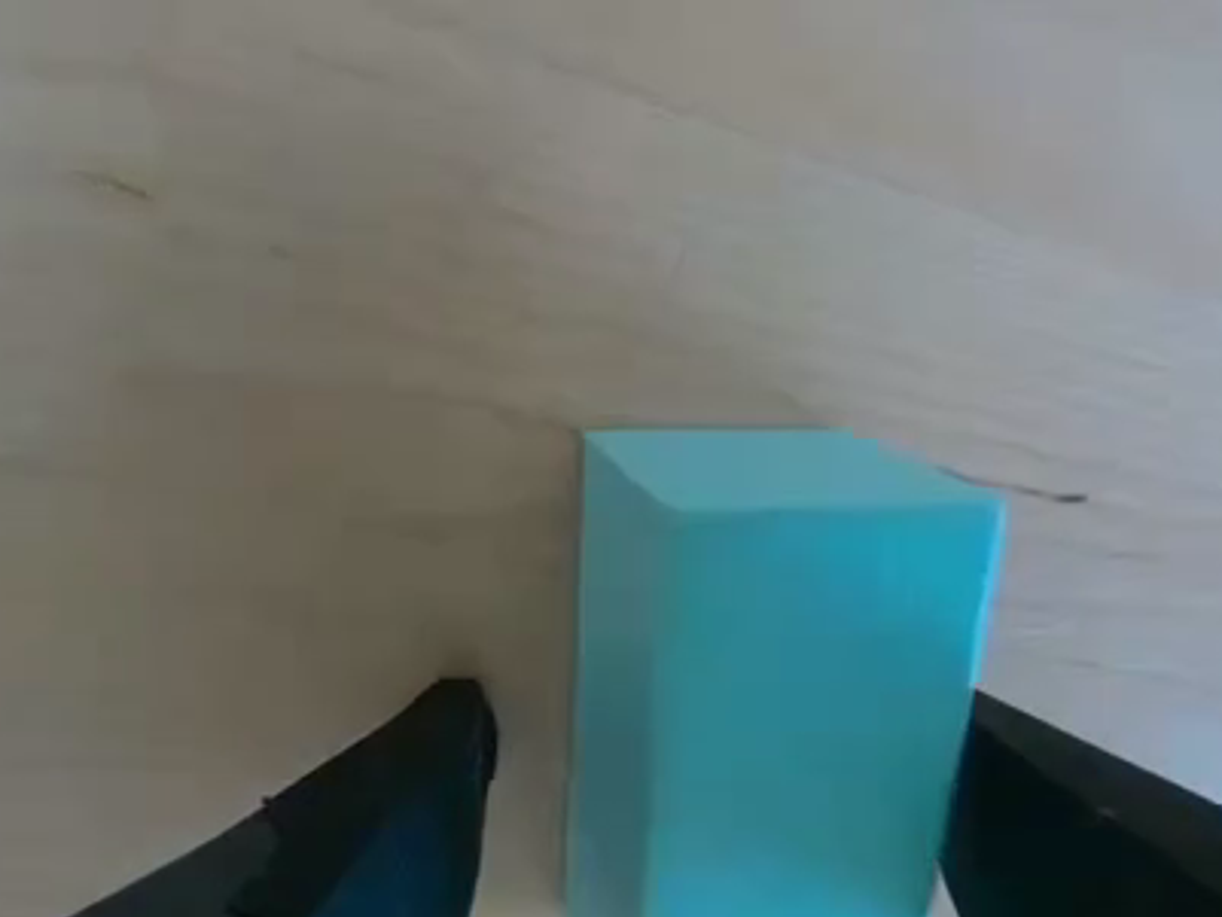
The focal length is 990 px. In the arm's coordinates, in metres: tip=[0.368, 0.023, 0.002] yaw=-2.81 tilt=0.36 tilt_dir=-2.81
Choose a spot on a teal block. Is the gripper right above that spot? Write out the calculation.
Teal block: pixel (784, 549)
Where the gripper would land: (684, 732)
Offset right in the image ≈ -0.003 m
Offset up in the image ≈ 0.029 m
Image right, in the arm's axes = (cos(yaw), sin(yaw)) = (cos(-2.81), sin(-2.81)) = (-0.946, -0.326)
Image up, in the arm's axes = (-sin(yaw), cos(yaw)) = (0.326, -0.946)
Move = offset right * image right + offset up * image up = -0.003 * (-0.946, -0.326) + 0.029 * (0.326, -0.946) = (0.012, -0.026) m
Goal = tip + move = (0.368, 0.023) + (0.012, -0.026) = (0.380, -0.003) m
Distance to move = sqrt(0.012^2 + (-0.026)^2) = 0.029 m
Lined up (within 0.02 m)? 0.029 >= 0.02, so no
